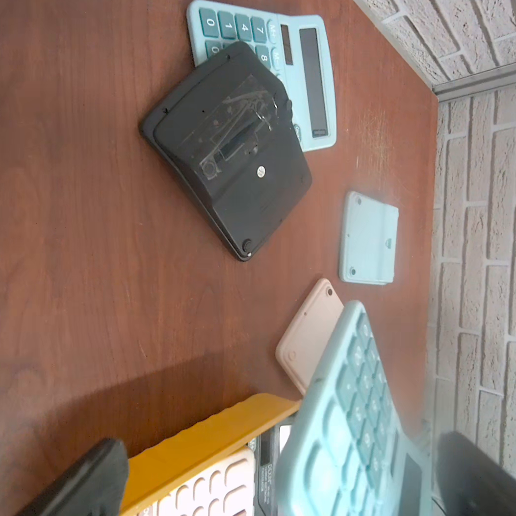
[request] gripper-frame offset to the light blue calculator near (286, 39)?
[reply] 3 mm right, 121 mm up, 316 mm forward.
